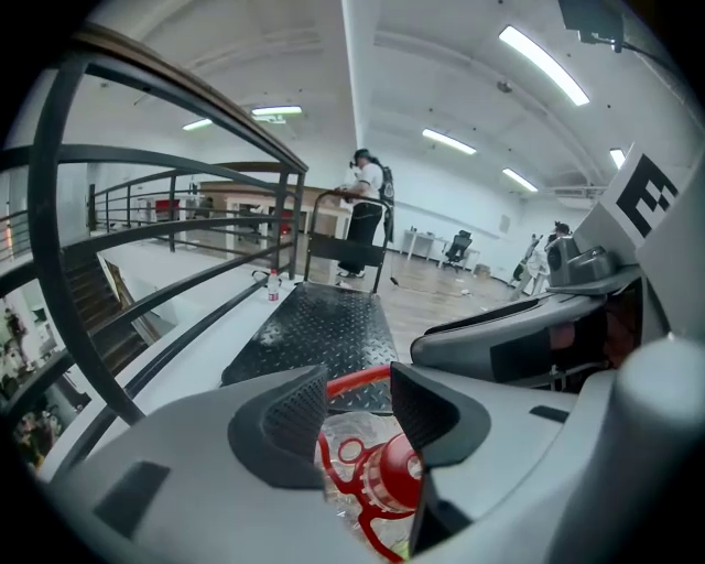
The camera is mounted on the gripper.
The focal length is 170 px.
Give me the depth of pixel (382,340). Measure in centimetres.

71.9cm

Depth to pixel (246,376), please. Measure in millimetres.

413mm

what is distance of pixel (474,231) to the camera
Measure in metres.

4.538m

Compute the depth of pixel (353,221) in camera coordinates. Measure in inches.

67.2in

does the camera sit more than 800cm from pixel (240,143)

no

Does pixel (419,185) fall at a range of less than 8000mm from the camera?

yes

